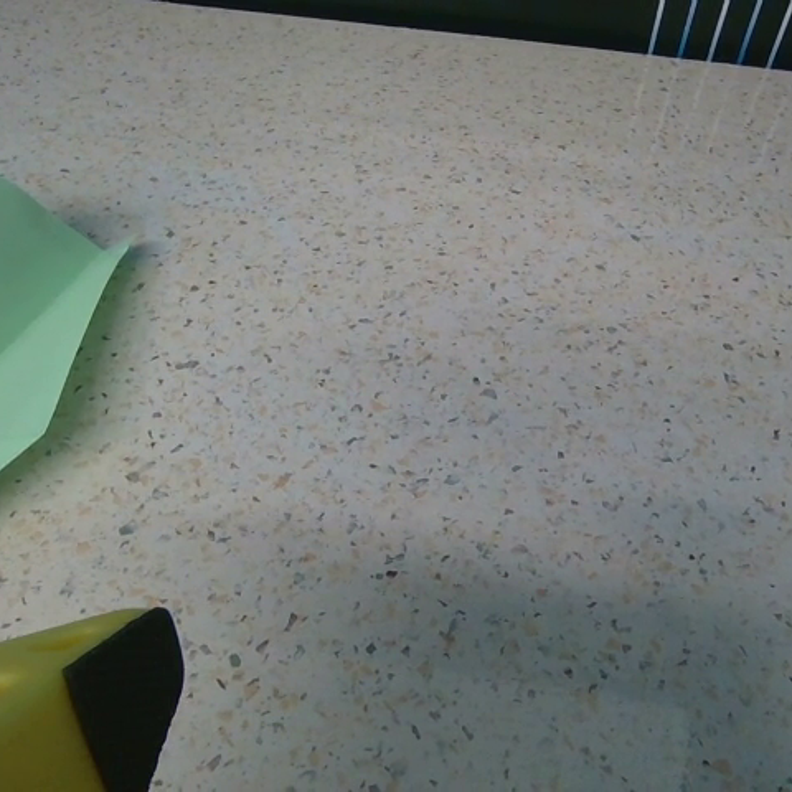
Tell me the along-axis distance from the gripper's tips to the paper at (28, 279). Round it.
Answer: 0.15 m.
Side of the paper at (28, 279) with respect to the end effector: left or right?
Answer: Left.
